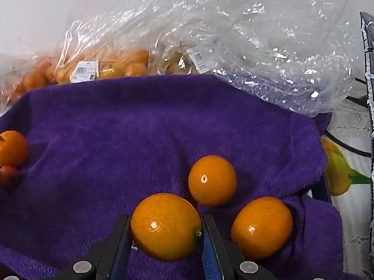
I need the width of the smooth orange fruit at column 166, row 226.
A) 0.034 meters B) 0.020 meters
A
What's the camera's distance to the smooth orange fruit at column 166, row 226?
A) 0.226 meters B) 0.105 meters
B
